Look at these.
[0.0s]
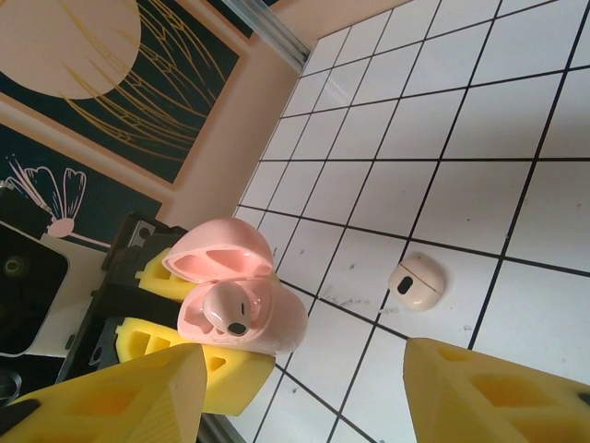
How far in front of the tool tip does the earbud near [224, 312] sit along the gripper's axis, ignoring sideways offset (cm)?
1.9 centimetres
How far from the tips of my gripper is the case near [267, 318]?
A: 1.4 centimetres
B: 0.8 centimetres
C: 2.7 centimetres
C
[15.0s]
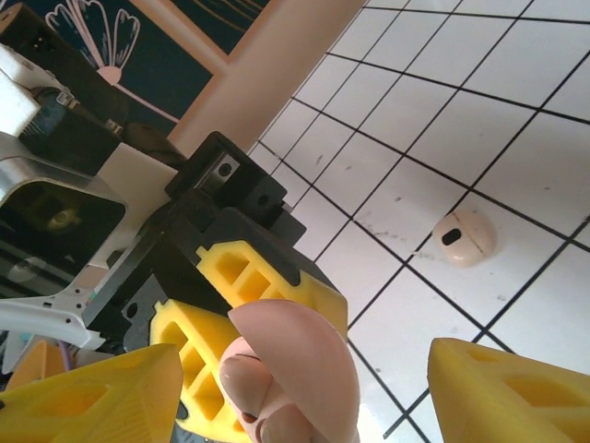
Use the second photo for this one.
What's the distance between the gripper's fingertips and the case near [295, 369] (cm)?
0.8 centimetres
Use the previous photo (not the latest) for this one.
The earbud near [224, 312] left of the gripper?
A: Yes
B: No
A
